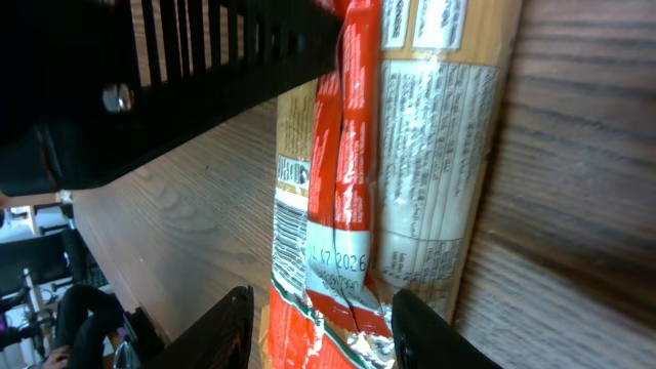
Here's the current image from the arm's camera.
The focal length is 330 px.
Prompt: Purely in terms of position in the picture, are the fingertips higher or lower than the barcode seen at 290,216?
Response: lower

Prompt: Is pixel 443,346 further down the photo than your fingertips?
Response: yes

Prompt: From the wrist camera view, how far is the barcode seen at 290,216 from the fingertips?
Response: 1.9 in

